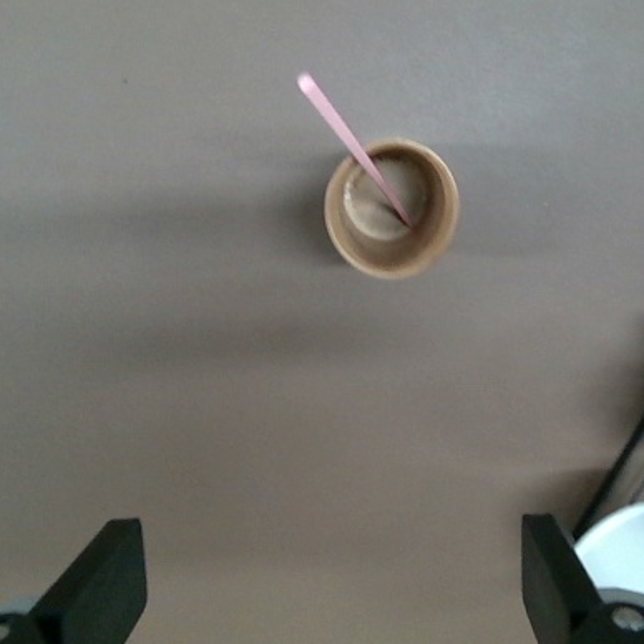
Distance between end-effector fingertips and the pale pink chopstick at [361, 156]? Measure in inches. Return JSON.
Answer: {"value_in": 9.8}
